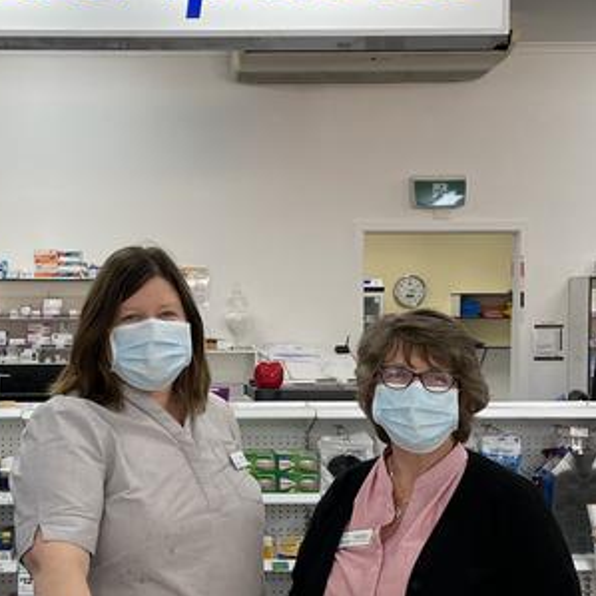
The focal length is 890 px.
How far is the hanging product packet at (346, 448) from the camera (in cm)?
300.2
